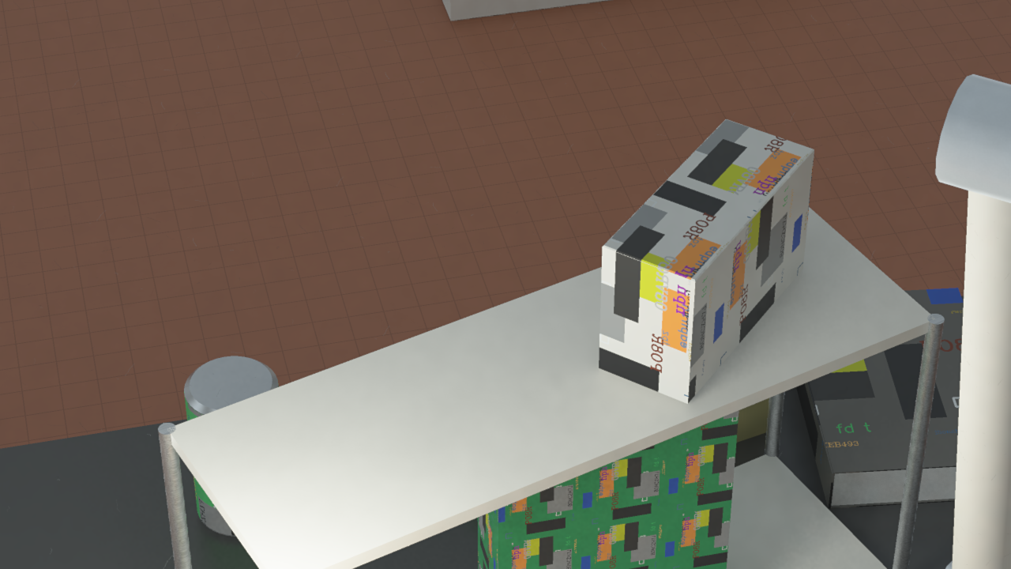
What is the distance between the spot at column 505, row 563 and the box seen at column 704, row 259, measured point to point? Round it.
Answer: ~0.3 m
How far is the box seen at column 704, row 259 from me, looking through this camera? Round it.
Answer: Maybe 1.5 m.
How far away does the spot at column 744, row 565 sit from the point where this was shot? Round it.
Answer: It's roughly 1.7 m from the lens.
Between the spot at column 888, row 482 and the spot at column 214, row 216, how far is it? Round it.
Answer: They're about 1.6 m apart.
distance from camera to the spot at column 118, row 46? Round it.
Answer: Roughly 3.6 m.
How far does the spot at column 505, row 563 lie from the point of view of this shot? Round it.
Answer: Roughly 1.6 m from the viewpoint.
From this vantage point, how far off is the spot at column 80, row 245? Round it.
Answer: It's 3.2 m away.
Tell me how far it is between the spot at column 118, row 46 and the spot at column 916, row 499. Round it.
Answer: About 2.1 m apart.
